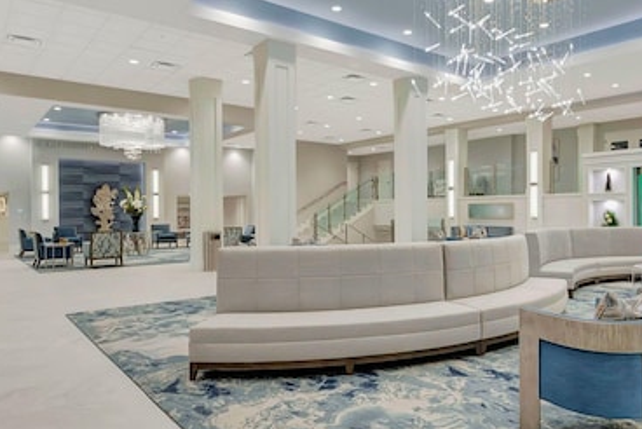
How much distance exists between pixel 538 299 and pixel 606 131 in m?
12.3

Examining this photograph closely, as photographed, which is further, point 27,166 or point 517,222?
point 27,166

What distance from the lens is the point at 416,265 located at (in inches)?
181

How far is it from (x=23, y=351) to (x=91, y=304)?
2477 mm

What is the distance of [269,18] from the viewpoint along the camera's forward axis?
829cm

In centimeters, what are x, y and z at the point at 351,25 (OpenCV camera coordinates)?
(59, -337, 915)

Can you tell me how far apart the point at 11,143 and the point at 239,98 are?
10.7 m

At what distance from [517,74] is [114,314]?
8557mm

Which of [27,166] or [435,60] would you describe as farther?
[27,166]

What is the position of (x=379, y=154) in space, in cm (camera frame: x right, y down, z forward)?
(282, -279, 2358)

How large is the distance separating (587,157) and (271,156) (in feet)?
29.1

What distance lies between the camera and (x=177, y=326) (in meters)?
5.98

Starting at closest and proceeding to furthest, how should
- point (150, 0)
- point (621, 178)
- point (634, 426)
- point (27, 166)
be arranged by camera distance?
point (634, 426)
point (150, 0)
point (621, 178)
point (27, 166)

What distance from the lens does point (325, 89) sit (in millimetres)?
12291

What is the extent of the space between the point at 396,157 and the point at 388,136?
29.5 feet

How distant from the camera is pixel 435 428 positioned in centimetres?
295

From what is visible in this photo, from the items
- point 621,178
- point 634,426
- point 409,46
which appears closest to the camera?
point 634,426

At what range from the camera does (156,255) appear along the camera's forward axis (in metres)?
15.6

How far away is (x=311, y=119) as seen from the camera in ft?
53.4

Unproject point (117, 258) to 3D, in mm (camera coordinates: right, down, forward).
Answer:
(-4859, 1092, 13242)

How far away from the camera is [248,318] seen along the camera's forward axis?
13.6 feet

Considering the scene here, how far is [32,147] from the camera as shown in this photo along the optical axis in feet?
64.9
